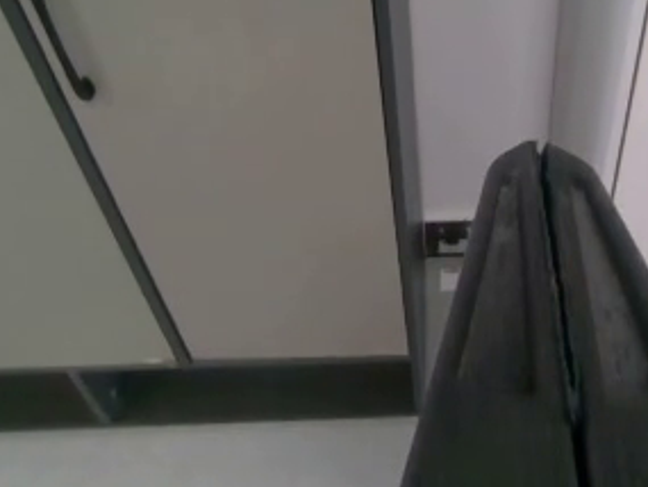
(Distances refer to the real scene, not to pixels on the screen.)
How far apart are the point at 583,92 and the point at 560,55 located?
0.447 ft

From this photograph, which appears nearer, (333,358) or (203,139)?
(203,139)

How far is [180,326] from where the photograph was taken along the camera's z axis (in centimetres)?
76.0

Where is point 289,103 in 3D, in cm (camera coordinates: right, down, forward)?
(-2.2, -9.9, 53.9)

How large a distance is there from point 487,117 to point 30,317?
517 millimetres

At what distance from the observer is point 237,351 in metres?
0.787

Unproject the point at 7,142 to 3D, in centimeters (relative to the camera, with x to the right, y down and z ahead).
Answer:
(-22.5, -7.5, 59.5)

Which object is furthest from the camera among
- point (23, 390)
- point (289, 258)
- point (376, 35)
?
point (23, 390)

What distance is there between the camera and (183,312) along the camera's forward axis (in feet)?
2.438

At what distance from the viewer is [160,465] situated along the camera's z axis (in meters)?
0.889

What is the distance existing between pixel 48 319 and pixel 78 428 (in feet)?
0.749

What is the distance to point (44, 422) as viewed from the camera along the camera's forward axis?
937 millimetres

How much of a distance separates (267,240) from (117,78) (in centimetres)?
18.6

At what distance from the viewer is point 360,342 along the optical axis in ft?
2.517

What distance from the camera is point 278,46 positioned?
503mm

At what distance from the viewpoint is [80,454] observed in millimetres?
913

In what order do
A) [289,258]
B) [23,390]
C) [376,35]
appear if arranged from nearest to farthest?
[376,35]
[289,258]
[23,390]

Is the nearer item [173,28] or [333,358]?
[173,28]

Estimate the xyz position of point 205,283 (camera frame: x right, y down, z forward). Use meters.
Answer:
(-0.101, 0.035, 0.705)

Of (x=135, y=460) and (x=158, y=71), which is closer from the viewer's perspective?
(x=158, y=71)

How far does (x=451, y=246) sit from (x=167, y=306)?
1.391 ft

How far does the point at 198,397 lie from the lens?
0.906m

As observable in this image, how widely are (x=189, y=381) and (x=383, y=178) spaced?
1.413 ft
